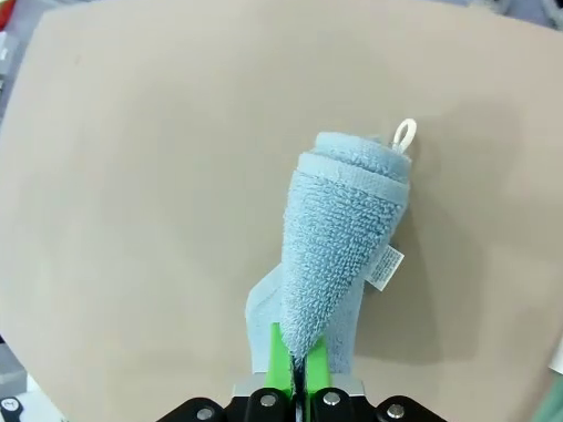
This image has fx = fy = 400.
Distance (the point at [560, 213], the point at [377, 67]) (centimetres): 17.8
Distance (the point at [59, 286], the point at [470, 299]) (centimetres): 49.7
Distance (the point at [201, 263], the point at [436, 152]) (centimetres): 22.7
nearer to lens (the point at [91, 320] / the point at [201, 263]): point at [201, 263]
